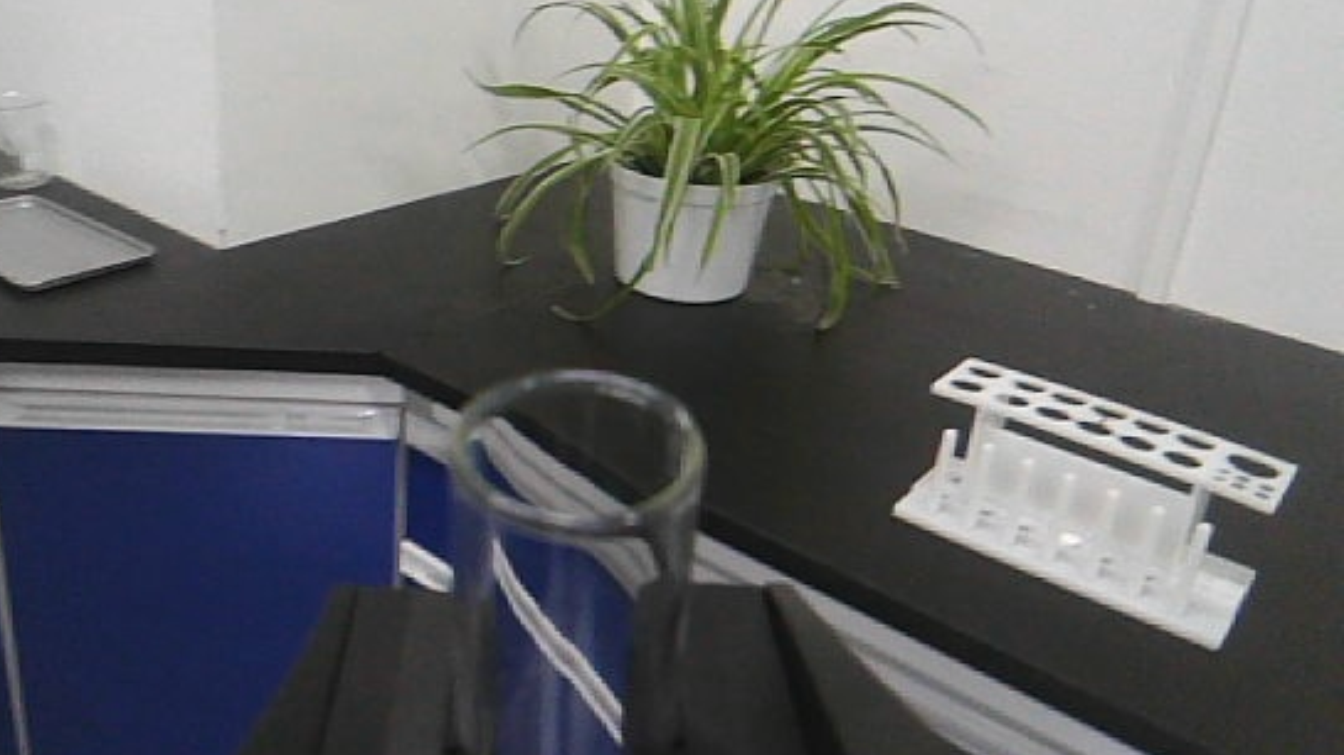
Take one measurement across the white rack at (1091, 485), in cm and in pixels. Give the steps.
True span ≈ 13.4 cm
Endpoints: (1053, 584), (1123, 405)
Span in the image = √((1123 - 1053)² + (584 - 405)²) = 192 px
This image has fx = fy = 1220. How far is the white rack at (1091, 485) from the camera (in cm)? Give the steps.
Distance from the camera = focal length × true span / span in the image = 1220 × 13.4 / 192 = 85.1 cm
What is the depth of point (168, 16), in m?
1.225
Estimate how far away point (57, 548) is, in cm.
118.2
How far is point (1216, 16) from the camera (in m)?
1.251
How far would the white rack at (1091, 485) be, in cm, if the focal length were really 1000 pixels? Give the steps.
Distance from the camera = focal length × true span / span in the image = 1000 × 13.4 / 192 = 69.8 cm
